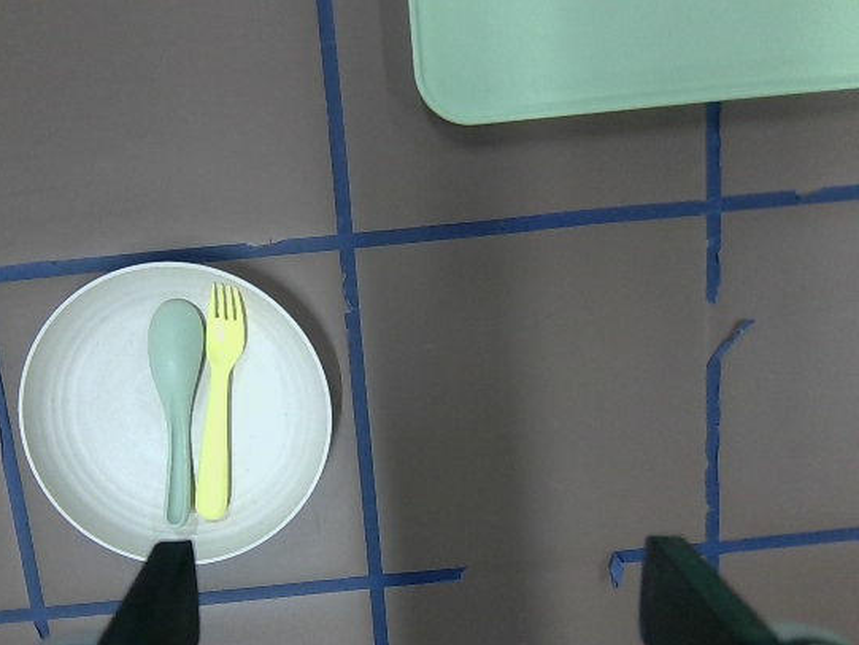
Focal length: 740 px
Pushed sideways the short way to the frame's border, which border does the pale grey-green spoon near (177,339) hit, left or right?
Left
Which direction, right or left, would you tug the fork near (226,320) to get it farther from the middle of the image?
Left
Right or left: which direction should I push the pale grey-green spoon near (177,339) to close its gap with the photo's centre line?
Right
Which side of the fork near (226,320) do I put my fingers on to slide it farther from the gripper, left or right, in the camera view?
Right
